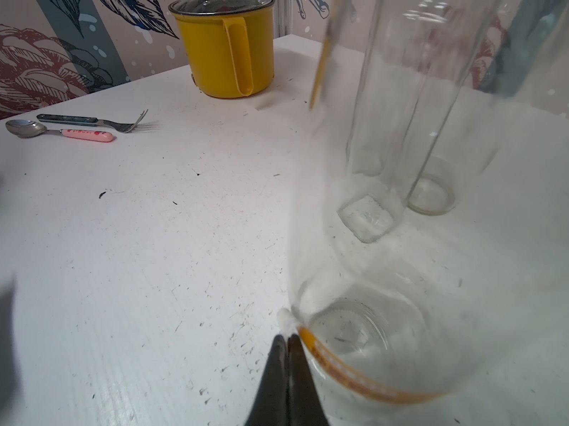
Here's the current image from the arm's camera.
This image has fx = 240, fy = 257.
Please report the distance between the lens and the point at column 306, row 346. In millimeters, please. about 181 millimeters
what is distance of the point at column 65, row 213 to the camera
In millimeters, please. about 275 millimeters
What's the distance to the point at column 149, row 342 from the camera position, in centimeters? about 18.7 centimeters
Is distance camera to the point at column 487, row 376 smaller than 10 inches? yes
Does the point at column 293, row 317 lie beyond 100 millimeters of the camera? yes
